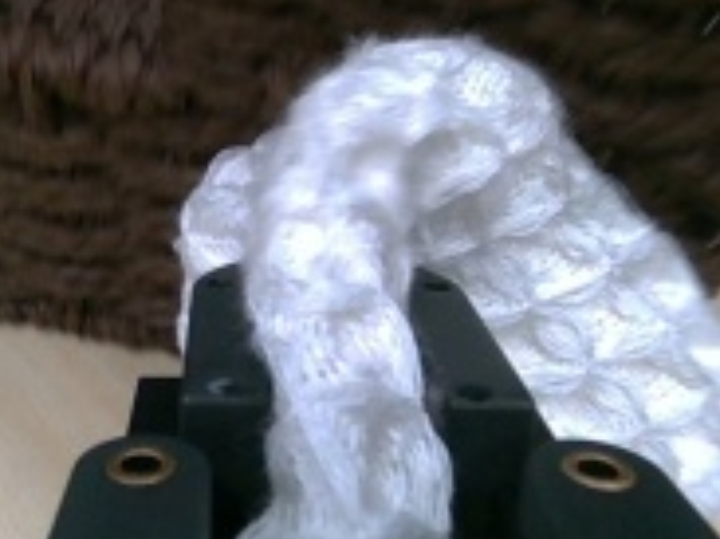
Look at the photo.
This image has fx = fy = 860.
**Question:** Is the point at (438, 226) nearer the camera than the point at (76, 206), or is it the reverse?
**Answer:** point at (438, 226)

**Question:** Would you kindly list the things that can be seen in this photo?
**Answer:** There is a white knitted item, a black gripper, a dark brown fluffy material and part of a pale beige surface.

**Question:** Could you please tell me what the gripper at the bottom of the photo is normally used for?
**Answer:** It is normally used for grasping and holding objects so they can be picked up or moved.

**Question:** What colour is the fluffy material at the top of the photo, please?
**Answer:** Dark brown.

**Question:** How far is the spot at (505, 210) from me, looking through this camera (cm)?
**Answer:** 9.6

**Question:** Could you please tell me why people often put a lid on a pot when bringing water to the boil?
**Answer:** A lid keeps heat in, so the water boils faster and uses less energy.

